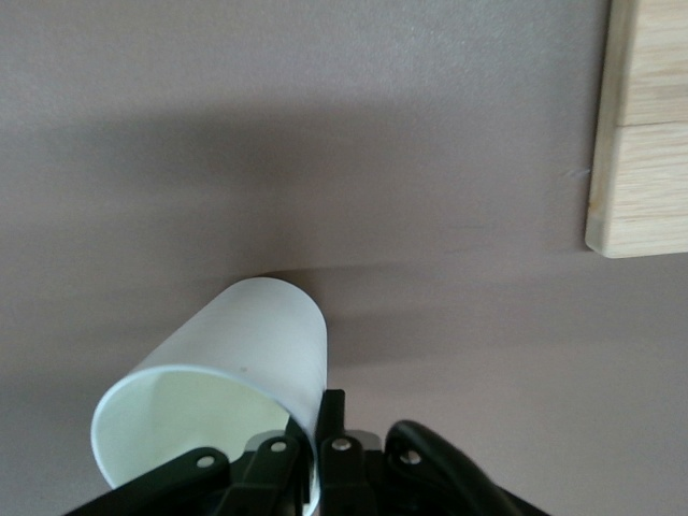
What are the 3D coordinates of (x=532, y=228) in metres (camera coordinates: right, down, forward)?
(0.084, -0.014, 0.187)

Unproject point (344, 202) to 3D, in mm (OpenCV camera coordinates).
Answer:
(-1, -25, 182)

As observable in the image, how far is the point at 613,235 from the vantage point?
17.5cm

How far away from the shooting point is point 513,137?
0.565ft

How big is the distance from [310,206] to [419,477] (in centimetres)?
11.6

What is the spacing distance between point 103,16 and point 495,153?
16.2cm

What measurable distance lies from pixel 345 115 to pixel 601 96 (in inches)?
3.97

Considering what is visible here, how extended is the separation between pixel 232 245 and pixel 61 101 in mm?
88

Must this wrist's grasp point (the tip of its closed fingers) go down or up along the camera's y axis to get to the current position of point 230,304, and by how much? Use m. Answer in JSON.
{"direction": "up", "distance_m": 0.043}

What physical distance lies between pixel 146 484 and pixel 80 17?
0.164m

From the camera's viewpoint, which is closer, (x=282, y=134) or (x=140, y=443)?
(x=140, y=443)

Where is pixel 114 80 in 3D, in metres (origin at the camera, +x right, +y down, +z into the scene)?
(-0.092, -0.071, 0.163)

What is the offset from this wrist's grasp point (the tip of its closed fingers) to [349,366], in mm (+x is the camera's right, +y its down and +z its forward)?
(13, -5, 49)

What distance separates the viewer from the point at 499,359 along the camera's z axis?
21.2 centimetres

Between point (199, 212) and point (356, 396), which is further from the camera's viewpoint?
point (356, 396)

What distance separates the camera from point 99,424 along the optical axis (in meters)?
0.129

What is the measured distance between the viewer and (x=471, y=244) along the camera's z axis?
18.9 cm

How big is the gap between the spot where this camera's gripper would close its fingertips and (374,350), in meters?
0.054

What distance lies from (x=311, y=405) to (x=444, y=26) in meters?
0.146

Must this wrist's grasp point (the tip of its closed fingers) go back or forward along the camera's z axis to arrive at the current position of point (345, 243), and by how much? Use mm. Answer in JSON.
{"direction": "forward", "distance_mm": 25}

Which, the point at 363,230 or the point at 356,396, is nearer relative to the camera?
the point at 363,230

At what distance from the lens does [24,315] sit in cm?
20.0

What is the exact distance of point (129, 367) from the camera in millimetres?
212

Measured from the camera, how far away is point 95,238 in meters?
0.186

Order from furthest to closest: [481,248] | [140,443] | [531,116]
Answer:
[481,248] > [531,116] > [140,443]

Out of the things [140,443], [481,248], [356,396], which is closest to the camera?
[140,443]

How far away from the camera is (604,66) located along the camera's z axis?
16.1cm
